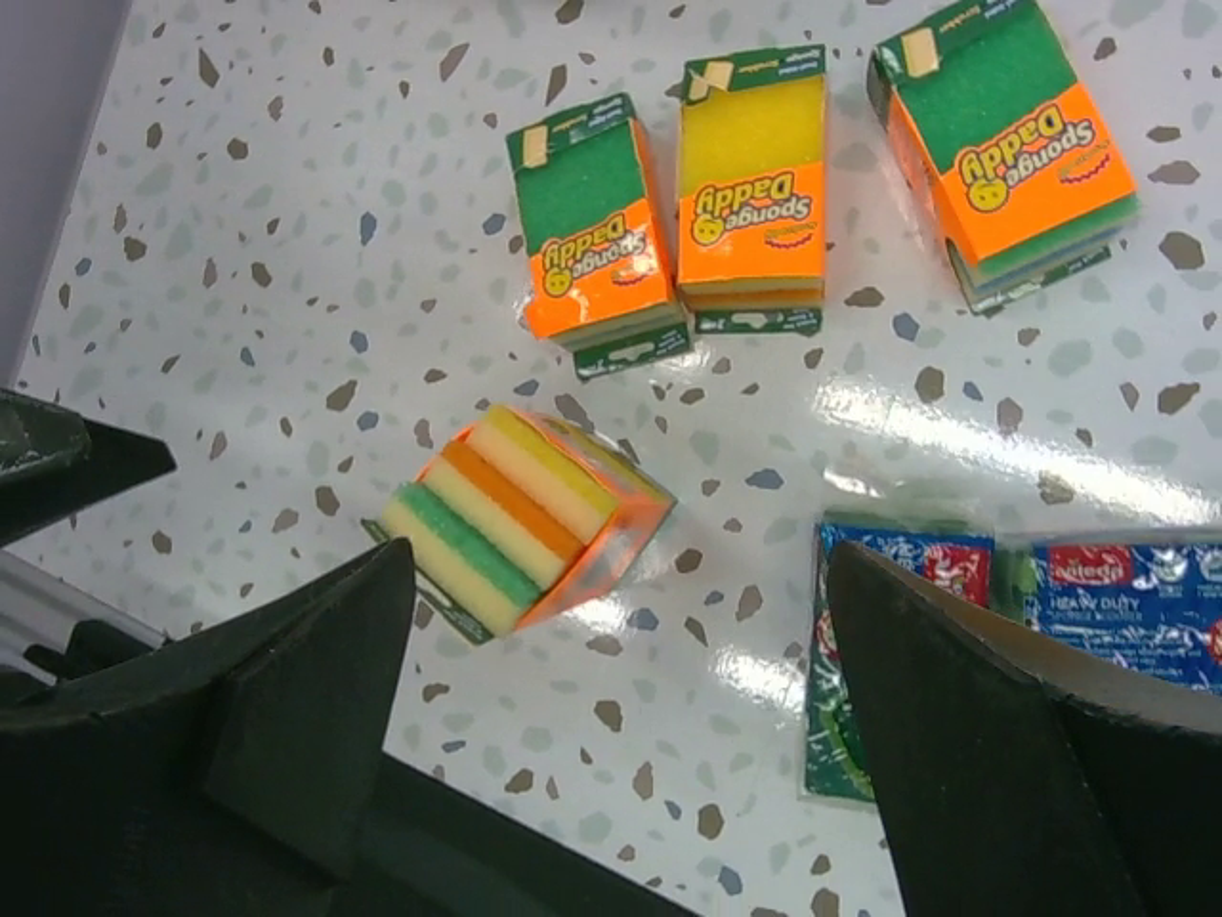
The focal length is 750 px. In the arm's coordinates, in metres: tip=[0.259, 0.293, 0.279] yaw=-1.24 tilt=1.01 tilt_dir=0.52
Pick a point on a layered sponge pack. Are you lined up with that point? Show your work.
Layered sponge pack: at (1012, 163)
Where the gripper would land if lowered vertically: (762, 554)
Gap right in the image: about 0.120 m
Gap up in the image: about 0.173 m
Image right, in the arm's axes = (cos(yaw), sin(yaw)) = (cos(-1.24), sin(-1.24)) = (0.325, -0.946)
Image up, in the arm's axes = (-sin(yaw), cos(yaw)) = (0.946, 0.325)
Move = gap right * image right + gap up * image up = 0.120 * (0.325, -0.946) + 0.173 * (0.946, 0.325) = (0.203, -0.057) m
Goal = tip + move = (0.259, 0.293) + (0.203, -0.057) = (0.462, 0.236) m
Length of the move = sqrt(0.203^2 + (-0.057)^2) = 0.211 m
Lined up (within 0.02 m)? 0.211 >= 0.02, so no
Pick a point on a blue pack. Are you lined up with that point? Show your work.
Blue pack: at (1138, 606)
Where the gripper would land if lowered vertically: (762, 554)
Gap right in the image: about 0.153 m
Gap up in the image: about -0.020 m
Image right, in the arm's axes = (cos(yaw), sin(yaw)) = (cos(-1.24), sin(-1.24)) = (0.325, -0.946)
Image up, in the arm's axes = (-sin(yaw), cos(yaw)) = (0.946, 0.325)
Move = gap right * image right + gap up * image up = 0.153 * (0.325, -0.946) + (-0.020) * (0.946, 0.325) = (0.031, -0.151) m
Goal = tip + move = (0.259, 0.293) + (0.031, -0.151) = (0.290, 0.142) m
Length of the move = sqrt(0.031^2 + (-0.151)^2) = 0.154 m
Lined up (within 0.02 m)? 0.154 >= 0.02, so no
